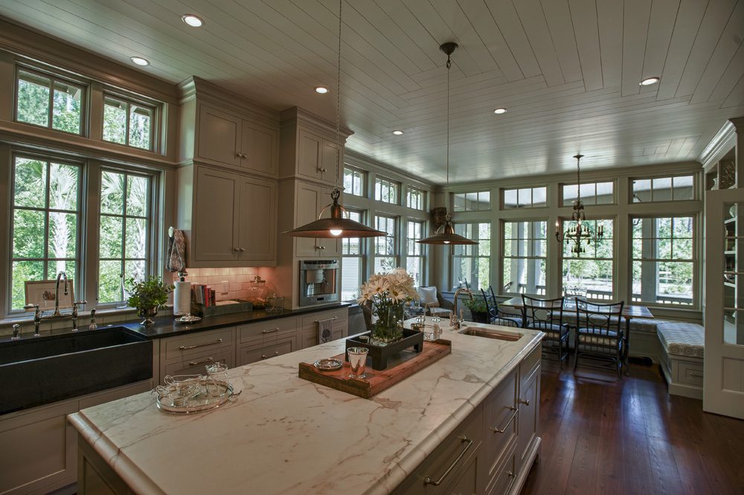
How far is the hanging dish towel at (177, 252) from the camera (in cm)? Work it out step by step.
Opposite edges: (176, 228), (176, 272)
Physical span: about 37.6 cm
Span in the image = 272 - 228 = 44 px
Focal length: about 370 px
Depth = focal length * physical span / span in the image = 370 * 37.6 / 44 = 316.2 cm
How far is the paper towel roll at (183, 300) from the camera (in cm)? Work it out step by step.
Opposite edges: (182, 281), (181, 316)
Physical span: about 30.1 cm
Span in the image = sqrt((182 - 181)^2 + (316 - 281)^2) = 35 px
Depth = focal length * physical span / span in the image = 370 * 30.1 / 35 = 318.2 cm
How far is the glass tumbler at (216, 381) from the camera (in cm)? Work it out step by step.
Opposite edges: (217, 362), (217, 396)
Physical span: about 14.6 cm
Span in the image = 396 - 362 = 34 px
Depth = focal length * physical span / span in the image = 370 * 14.6 / 34 = 158.9 cm
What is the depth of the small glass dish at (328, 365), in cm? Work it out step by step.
Opposite edges: (313, 364), (343, 364)
Physical span: about 14.4 cm
Span in the image = 343 - 313 = 30 px
Depth = focal length * physical span / span in the image = 370 * 14.4 / 30 = 177.6 cm
